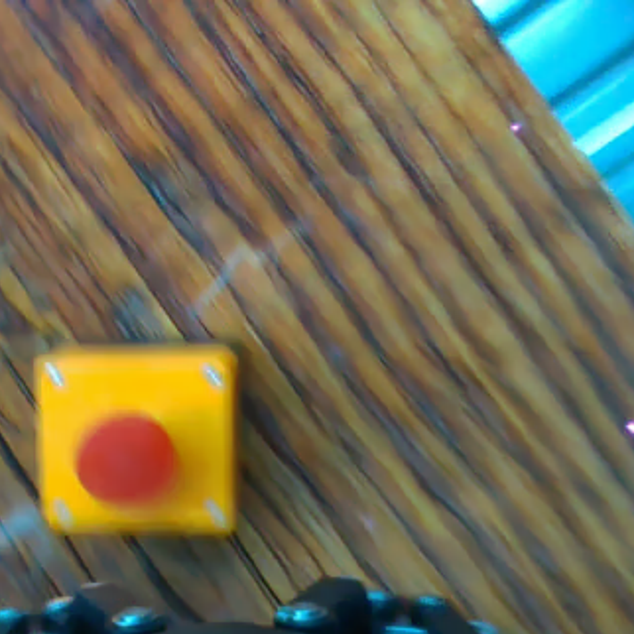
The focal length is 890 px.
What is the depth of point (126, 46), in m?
0.389
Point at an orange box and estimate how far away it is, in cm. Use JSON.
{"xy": [162, 384], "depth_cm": 35.4}
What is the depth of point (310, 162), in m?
0.391
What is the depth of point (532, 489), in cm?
41.0
